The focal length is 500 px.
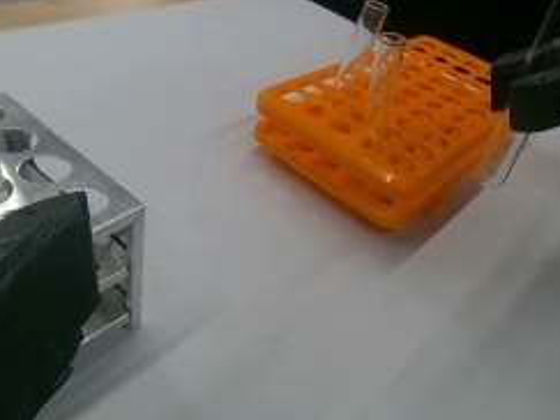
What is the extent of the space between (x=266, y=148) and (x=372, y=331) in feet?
0.531

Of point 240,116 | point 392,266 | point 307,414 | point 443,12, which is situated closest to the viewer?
point 307,414

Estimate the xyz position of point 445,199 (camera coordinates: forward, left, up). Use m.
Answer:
(0.363, -0.121, 0.008)

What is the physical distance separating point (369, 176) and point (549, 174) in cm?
21.8

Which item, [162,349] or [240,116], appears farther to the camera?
[240,116]

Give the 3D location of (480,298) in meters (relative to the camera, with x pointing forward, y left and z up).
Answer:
(0.294, -0.119, -0.052)

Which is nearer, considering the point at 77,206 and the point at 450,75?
the point at 77,206

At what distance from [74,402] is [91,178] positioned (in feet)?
0.299

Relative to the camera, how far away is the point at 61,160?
202 mm

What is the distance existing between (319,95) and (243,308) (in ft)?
0.530

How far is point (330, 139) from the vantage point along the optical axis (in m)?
0.305

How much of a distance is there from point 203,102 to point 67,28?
16.0cm

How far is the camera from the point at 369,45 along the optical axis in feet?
1.031

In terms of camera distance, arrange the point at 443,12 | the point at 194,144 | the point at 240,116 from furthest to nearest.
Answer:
the point at 443,12 → the point at 240,116 → the point at 194,144

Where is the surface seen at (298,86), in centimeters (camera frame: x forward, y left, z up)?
(34.7, -1.3, 8.6)

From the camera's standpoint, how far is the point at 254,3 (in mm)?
588

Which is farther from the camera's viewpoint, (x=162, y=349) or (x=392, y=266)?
(x=392, y=266)

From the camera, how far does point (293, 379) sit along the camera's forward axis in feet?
0.760

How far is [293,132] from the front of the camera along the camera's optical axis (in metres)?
0.320

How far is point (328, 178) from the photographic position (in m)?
0.320

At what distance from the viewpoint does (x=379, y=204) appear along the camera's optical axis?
1.010 feet

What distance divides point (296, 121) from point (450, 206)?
132 mm

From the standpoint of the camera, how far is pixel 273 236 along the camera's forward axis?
0.300m
